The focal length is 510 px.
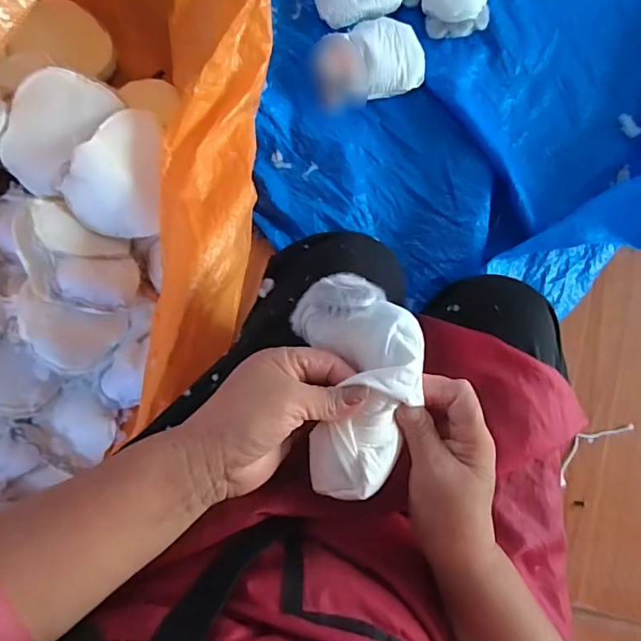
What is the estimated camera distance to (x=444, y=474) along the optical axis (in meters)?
0.33

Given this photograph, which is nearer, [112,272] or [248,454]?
[248,454]

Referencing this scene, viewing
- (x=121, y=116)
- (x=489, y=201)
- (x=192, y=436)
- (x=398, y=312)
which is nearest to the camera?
(x=192, y=436)

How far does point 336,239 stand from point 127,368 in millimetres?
396

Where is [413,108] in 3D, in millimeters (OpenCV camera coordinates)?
(160, -359, 840)

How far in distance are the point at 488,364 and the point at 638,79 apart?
2.417ft

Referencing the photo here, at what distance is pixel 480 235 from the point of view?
764mm

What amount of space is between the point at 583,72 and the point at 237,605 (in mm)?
962

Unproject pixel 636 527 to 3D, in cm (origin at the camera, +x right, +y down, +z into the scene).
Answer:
(49.3, 32.1, 76.5)

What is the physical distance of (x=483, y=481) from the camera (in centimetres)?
34.1

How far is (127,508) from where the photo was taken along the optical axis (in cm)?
30.2

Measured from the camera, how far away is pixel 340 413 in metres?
0.33

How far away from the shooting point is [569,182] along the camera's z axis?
2.630ft

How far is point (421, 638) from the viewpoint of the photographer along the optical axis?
0.33 m

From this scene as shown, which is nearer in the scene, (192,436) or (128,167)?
(192,436)

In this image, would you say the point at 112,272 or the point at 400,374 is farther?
the point at 112,272

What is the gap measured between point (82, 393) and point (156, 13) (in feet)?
2.07

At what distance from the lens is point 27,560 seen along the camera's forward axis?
28.4cm

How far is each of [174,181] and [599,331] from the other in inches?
27.07

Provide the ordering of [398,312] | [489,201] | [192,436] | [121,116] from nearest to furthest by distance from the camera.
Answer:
[192,436]
[398,312]
[121,116]
[489,201]

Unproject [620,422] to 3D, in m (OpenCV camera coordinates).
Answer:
(0.482, 0.163, 0.785)

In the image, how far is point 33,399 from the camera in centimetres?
68.4

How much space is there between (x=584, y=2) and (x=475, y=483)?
93.5 cm
